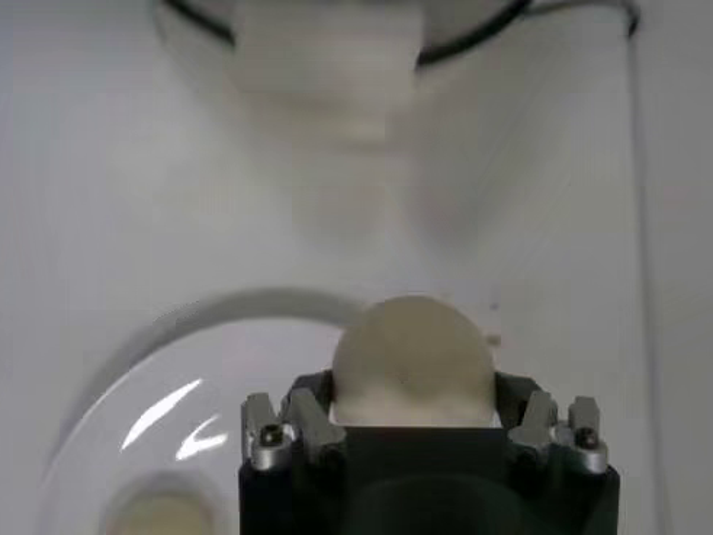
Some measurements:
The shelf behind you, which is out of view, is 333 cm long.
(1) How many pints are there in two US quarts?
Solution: Four pints
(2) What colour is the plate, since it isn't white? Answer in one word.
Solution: White
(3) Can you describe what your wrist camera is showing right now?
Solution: My gripper is holding a pale, rounded object above a white surface. To the left is a shiny white plate with another pale, rounded item on it. At the top there is a blurry white object with dark cable-like strips on either side.
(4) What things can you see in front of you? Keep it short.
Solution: Gripper, two pale rounded objects, white plate, blurry white object, dark cable-like strips
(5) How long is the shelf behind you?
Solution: The shelf behind me is 333 cm long.
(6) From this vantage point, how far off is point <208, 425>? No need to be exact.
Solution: 39cm
